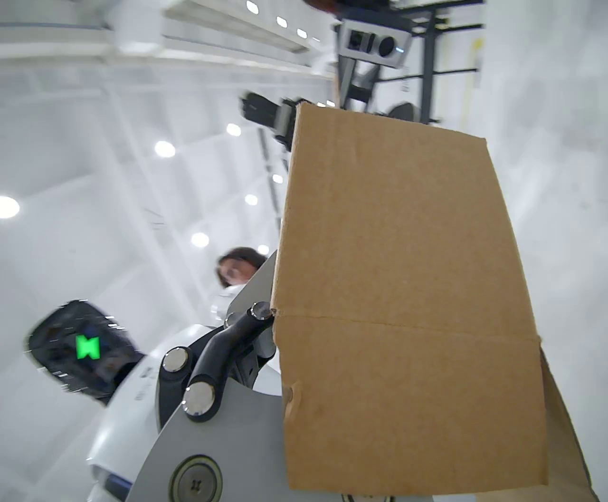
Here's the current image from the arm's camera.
(1) More than 5.6 m between the camera and pixel column 91, row 172?
Solution: no
(2) More than 0.2 m between the camera and pixel column 523, row 191?
Solution: yes
(3) More than 1 m between the camera and pixel column 103, row 201?
Solution: yes
